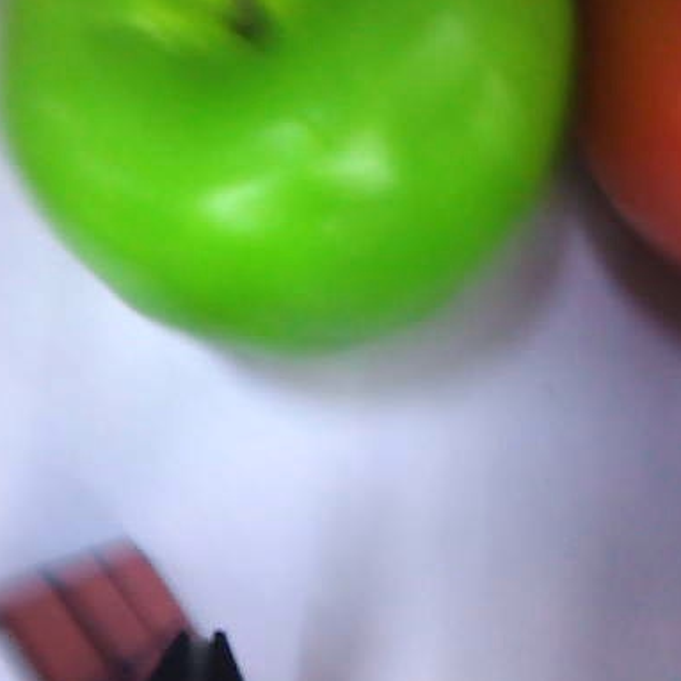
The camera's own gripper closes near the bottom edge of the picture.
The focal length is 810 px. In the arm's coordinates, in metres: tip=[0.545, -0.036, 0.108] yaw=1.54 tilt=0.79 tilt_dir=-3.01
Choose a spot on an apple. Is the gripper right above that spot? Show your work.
Apple: at (283, 118)
Spot straight below the gripper: (283, 602)
Gap right in the picture ≈ 0.012 m
Gap up in the picture ≈ 0.059 m
Picture right, in the arm's axes = (cos(yaw), sin(yaw)) = (cos(1.54), sin(1.54)) = (0.031, 1.000)
Picture up, in the arm's axes = (-sin(yaw), cos(yaw)) = (-1.000, 0.031)
Move = gap right · picture right + gap up · picture up = 0.012 · (0.031, 1.000) + 0.059 · (-1.000, 0.031) = (-0.059, 0.014) m
Target = tip + move = (0.545, -0.036) + (-0.059, 0.014) = (0.486, -0.022) m
Distance to move = √((-0.059)² + 0.014²) = 0.061 m
Lined up (within 0.02 m)? 0.061 ≥ 0.02, so no
